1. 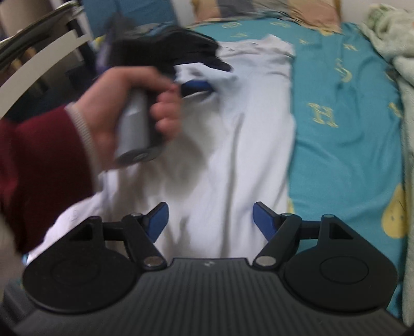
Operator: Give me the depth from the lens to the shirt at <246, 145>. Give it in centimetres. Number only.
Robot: 21.2
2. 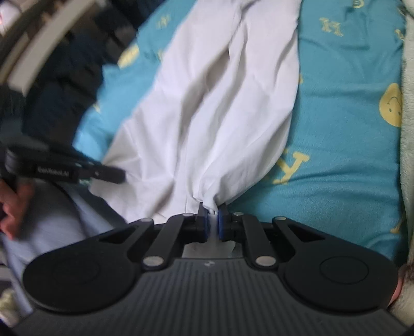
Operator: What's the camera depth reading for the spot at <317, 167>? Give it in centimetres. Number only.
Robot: 18.4
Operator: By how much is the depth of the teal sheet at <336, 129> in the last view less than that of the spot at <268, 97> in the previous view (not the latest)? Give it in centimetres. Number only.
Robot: 6.3
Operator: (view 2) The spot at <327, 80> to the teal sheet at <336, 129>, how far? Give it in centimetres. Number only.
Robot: 7.3
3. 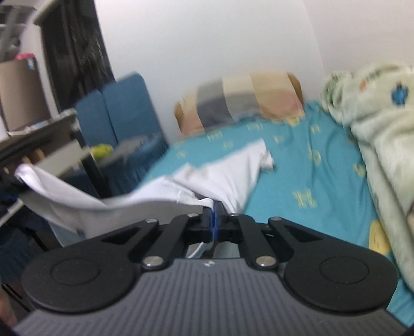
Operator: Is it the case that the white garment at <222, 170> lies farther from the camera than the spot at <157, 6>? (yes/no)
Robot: No
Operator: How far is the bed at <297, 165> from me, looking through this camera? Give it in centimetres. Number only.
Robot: 49.3
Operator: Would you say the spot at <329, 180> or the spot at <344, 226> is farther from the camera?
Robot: spot at <329, 180>
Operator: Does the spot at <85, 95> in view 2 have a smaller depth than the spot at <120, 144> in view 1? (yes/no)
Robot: No
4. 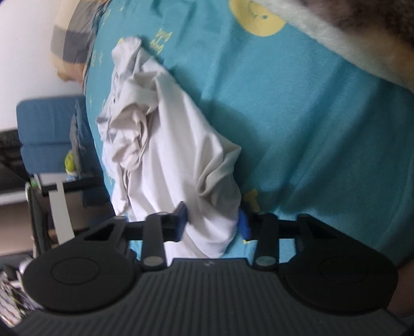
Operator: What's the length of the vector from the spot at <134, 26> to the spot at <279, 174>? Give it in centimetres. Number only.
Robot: 43.5
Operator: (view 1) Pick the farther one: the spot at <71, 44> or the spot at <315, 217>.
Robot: spot at <71, 44>
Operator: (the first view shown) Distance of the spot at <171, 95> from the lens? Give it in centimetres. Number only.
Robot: 18.8
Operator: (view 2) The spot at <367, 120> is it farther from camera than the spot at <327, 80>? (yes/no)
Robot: No
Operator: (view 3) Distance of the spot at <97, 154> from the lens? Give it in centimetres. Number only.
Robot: 115.5
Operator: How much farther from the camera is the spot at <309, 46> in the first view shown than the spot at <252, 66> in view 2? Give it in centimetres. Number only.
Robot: 19.9
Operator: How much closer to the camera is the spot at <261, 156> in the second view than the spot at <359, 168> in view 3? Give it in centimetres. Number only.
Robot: 19.5
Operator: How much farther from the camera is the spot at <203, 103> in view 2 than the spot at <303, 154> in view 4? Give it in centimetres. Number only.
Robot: 9.5
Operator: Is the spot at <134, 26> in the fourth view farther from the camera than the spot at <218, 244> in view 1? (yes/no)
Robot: Yes
